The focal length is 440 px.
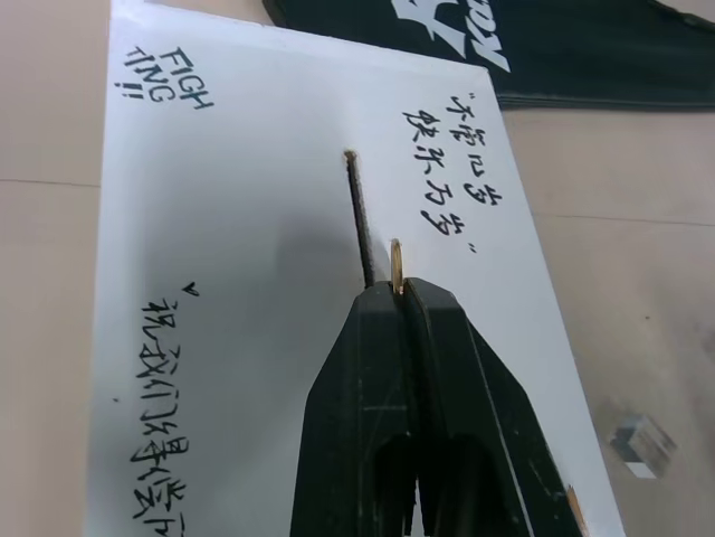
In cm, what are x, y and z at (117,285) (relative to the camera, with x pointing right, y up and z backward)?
(-5.7, -0.4, -10.4)

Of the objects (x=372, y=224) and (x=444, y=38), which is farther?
(x=444, y=38)

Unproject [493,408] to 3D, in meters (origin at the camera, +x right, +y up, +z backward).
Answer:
(0.019, -0.020, -0.061)

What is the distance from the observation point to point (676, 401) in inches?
12.98

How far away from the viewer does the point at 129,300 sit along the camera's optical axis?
103 millimetres

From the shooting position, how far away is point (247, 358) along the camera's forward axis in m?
0.104

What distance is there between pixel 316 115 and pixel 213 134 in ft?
0.108

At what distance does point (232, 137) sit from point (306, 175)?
24 mm

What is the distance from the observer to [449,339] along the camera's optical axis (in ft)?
0.230

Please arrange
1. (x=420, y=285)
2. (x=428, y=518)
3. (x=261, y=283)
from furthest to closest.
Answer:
(x=261, y=283) > (x=420, y=285) > (x=428, y=518)

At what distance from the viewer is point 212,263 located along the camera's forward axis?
11.2 cm

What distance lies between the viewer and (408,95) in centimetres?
15.9

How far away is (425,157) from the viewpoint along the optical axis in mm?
150

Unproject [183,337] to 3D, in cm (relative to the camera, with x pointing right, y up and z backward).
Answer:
(-4.1, -1.6, -10.3)

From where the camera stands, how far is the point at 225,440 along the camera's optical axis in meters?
0.095

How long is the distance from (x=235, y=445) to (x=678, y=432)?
1.163 ft

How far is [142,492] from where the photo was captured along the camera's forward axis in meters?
0.088

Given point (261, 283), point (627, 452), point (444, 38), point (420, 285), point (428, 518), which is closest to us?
point (428, 518)

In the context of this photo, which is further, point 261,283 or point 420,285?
point 261,283

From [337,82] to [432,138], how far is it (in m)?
0.038

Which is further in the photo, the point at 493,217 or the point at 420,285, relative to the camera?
the point at 493,217

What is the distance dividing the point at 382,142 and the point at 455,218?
1.36 inches
